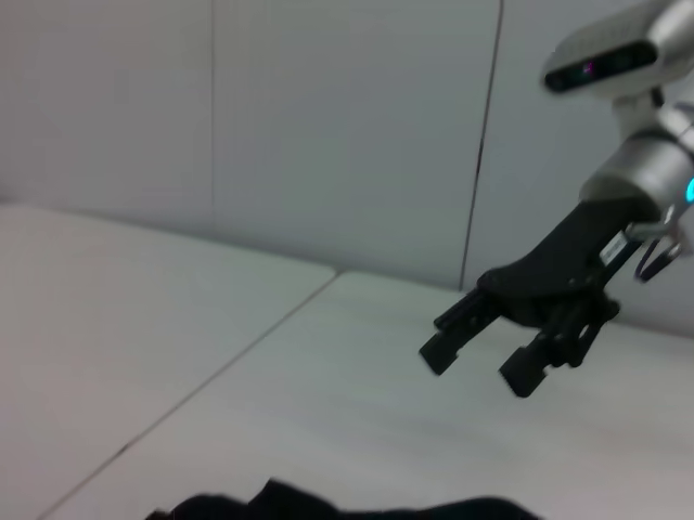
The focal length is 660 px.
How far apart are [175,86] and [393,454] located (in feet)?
2.128

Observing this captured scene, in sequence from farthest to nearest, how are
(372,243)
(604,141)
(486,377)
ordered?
(372,243) > (604,141) > (486,377)

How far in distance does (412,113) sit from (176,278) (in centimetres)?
37.4

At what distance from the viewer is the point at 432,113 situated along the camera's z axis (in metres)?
0.852

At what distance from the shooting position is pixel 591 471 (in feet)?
1.768

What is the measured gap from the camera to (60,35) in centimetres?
98.3

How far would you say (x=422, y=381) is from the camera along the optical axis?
654 millimetres

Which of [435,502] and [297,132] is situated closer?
[435,502]

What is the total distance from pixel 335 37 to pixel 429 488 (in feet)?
1.939

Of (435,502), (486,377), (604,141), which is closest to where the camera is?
(435,502)

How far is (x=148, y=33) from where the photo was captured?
94.0cm

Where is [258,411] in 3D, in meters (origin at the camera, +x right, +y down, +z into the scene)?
(-0.071, 0.130, 0.582)

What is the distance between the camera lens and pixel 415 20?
0.822m

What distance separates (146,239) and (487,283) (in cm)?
65.6

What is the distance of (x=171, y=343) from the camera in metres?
0.686

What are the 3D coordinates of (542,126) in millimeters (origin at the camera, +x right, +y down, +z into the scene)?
(249, -169, 815)

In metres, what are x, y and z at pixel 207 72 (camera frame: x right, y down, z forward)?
(-0.185, -0.270, 0.932)

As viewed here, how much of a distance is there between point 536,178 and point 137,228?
602 mm

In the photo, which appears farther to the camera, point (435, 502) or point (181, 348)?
point (181, 348)

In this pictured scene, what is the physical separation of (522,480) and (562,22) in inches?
20.79

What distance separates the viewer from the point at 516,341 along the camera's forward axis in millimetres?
760

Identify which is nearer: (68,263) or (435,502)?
(435,502)

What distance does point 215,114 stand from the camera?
0.950 meters
